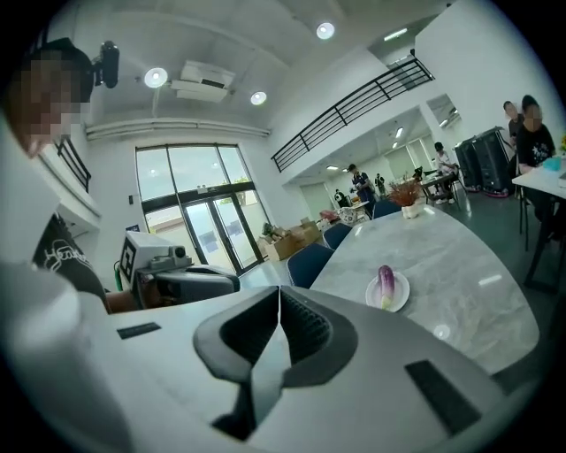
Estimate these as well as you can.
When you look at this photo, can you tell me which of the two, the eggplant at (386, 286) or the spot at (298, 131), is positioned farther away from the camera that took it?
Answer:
The spot at (298, 131)
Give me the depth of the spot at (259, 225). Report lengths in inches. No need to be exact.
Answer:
186 in
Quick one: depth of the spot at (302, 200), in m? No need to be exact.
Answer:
6.13 m
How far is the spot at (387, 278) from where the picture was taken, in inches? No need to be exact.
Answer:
12 in
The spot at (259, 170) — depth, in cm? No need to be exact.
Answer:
502 cm
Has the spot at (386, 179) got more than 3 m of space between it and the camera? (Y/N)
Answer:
Y
